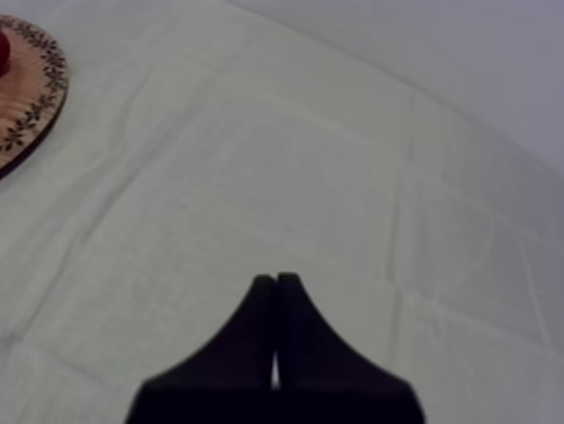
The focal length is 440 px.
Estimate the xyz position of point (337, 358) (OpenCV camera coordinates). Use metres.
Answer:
(0.009, 0.023, 0.066)

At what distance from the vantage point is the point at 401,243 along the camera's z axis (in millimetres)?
381

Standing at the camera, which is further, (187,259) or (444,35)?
(444,35)

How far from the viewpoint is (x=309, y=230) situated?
1.181 feet

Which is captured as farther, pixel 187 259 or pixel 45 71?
pixel 45 71

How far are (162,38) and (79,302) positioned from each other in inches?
14.49

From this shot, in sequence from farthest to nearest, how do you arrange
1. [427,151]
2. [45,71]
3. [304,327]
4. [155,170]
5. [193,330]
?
[427,151] > [45,71] > [155,170] > [193,330] > [304,327]

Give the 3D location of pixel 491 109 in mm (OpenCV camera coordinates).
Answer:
(304, -149, 574)

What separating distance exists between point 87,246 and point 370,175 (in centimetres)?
27.4

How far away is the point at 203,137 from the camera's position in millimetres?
407

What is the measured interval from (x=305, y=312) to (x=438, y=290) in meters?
0.301

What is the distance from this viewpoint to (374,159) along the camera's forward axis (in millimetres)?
451

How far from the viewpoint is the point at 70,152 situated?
0.356 metres

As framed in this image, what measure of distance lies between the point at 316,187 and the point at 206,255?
5.08 inches

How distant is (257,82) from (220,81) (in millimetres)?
44

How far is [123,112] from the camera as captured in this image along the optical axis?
15.97 inches

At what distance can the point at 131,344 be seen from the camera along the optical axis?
0.257m

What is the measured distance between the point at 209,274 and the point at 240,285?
0.023 metres

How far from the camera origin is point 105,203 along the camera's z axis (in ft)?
1.074

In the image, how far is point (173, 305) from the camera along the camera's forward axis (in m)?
0.284

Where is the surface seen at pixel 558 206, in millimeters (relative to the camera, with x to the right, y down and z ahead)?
(384, -7, 521)

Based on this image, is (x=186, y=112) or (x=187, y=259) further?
(x=186, y=112)

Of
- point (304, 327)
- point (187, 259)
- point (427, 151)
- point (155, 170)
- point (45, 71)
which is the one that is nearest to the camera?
point (304, 327)
